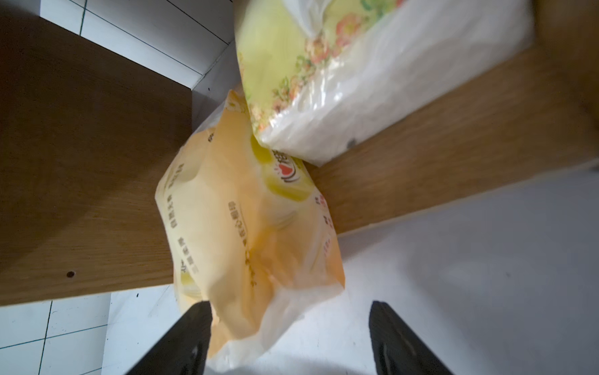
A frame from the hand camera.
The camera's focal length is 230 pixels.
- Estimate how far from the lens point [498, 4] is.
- About 0.068 meters from the camera.
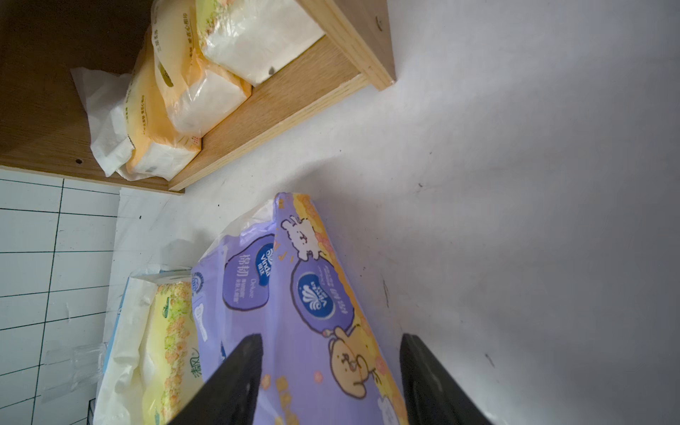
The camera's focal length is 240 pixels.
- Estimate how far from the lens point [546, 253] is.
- About 0.094 meters from the camera.
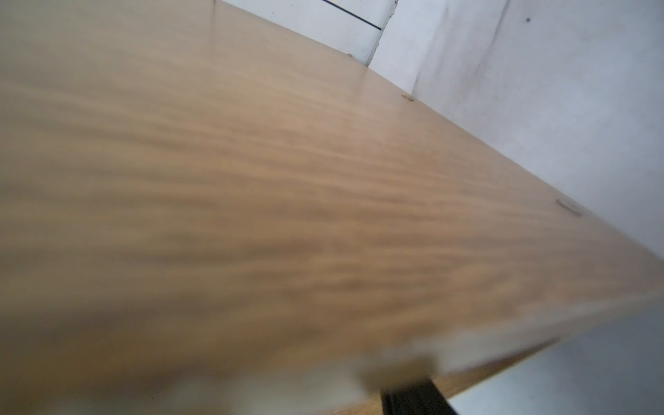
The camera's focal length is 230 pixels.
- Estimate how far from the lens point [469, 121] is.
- About 0.122 meters from the camera.
